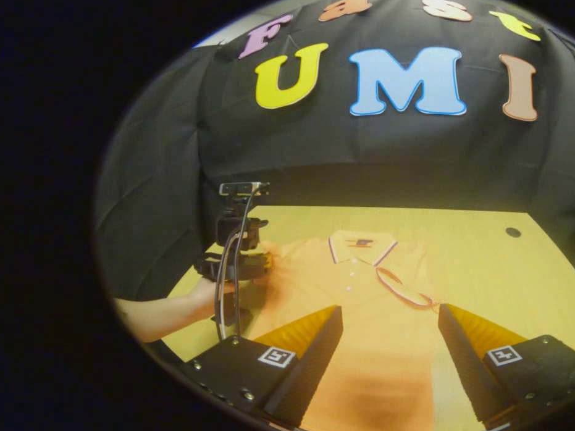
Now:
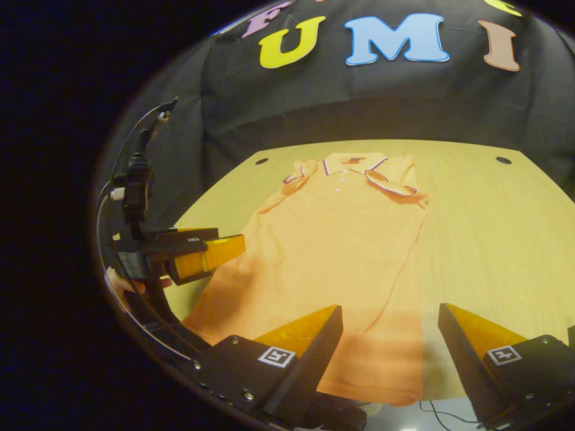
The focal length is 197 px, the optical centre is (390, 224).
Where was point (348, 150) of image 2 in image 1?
[354, 226]
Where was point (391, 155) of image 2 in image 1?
[401, 237]
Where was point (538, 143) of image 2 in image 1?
[547, 203]
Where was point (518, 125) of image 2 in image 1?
[529, 185]
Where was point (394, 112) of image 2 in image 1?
[403, 177]
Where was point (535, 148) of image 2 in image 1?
[544, 208]
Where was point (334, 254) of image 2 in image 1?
[355, 366]
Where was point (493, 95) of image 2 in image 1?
[507, 155]
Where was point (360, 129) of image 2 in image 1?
[365, 194]
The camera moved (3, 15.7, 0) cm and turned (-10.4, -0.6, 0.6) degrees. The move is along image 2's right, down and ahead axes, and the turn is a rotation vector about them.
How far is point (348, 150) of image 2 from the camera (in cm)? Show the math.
Match in image 1: (354, 226)
Lens distortion: too large to triangulate
Depth ≈ 58.3 cm
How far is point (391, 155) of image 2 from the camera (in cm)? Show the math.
Match in image 1: (401, 237)
Lens distortion: too large to triangulate
Depth ≈ 54.1 cm
